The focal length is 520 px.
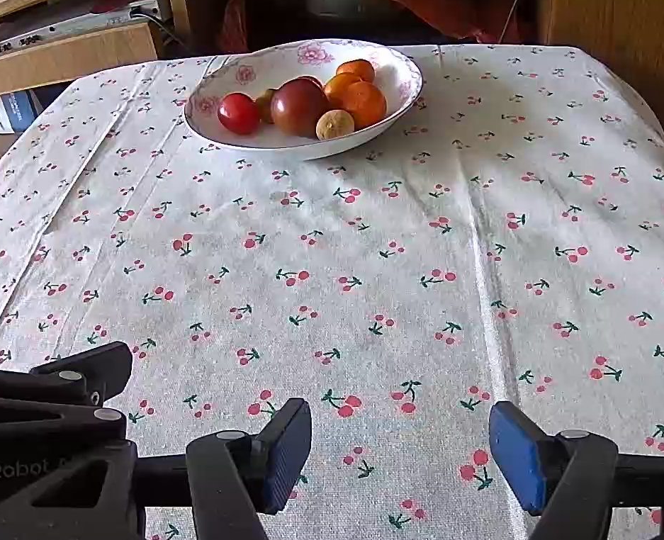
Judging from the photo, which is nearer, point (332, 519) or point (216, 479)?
point (216, 479)

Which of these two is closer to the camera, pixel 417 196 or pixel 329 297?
pixel 329 297

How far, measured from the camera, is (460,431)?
212 mm

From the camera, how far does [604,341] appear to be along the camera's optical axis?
0.227 metres

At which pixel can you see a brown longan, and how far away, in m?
(335, 124), 0.347 m

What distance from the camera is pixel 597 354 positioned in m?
0.222

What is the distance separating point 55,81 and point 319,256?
1.635 ft

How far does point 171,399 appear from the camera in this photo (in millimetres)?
244

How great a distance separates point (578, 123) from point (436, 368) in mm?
245

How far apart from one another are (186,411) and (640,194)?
0.985 ft

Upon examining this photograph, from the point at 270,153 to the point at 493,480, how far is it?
23.5 centimetres

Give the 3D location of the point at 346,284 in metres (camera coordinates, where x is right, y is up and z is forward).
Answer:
(0.008, -0.008, 0.283)

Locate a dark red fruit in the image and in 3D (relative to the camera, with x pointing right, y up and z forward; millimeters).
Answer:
[299,105], at (-25, 114, 356)

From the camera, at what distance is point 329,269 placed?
293 millimetres

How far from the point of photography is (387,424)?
220 mm

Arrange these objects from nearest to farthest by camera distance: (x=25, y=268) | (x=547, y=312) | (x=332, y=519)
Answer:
(x=332, y=519) < (x=547, y=312) < (x=25, y=268)

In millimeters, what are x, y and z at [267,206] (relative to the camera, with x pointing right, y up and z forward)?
(-42, 41, 340)

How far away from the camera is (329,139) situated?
32.1 cm

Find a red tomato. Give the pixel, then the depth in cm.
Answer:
(238, 112), 37.7 cm

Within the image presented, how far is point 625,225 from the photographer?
0.911 ft

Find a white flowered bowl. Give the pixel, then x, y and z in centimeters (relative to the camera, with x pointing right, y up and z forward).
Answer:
(400, 69), at (5.1, 16.1, 39.9)

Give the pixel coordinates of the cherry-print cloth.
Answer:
(400, 266)
